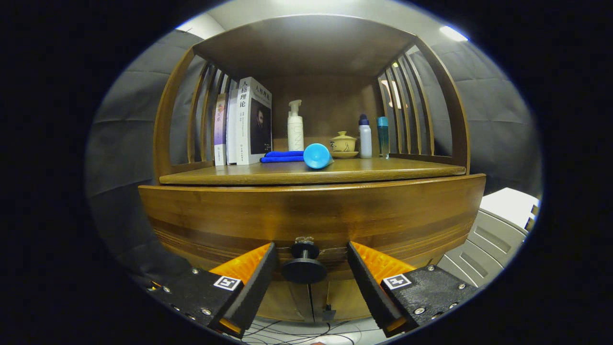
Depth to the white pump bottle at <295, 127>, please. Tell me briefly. Roughly 42.0 centimetres from the viewpoint.
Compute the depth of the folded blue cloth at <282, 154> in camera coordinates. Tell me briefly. About 38.7 centimetres.
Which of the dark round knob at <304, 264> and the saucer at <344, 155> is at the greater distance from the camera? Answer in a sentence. The saucer is the farther one.
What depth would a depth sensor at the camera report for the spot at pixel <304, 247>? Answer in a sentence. It's about 14.1 centimetres away.
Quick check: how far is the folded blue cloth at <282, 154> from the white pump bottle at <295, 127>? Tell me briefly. 10.6 centimetres
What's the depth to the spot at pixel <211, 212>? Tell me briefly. Depth: 14.8 centimetres.
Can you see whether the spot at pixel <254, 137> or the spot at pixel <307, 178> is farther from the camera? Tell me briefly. The spot at pixel <254, 137>, I'd say.
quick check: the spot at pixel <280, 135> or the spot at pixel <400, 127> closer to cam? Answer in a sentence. The spot at pixel <400, 127> is closer to the camera.
